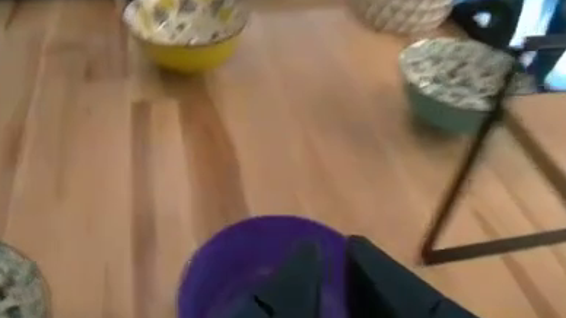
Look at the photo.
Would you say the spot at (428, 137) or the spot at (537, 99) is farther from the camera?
The spot at (428, 137)
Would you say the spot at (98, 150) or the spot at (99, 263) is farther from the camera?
The spot at (98, 150)
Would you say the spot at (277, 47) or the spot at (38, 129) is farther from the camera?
The spot at (277, 47)
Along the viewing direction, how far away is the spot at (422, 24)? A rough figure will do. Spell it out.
Fifty-eight centimetres
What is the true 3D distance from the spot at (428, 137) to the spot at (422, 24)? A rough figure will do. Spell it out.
Twenty centimetres
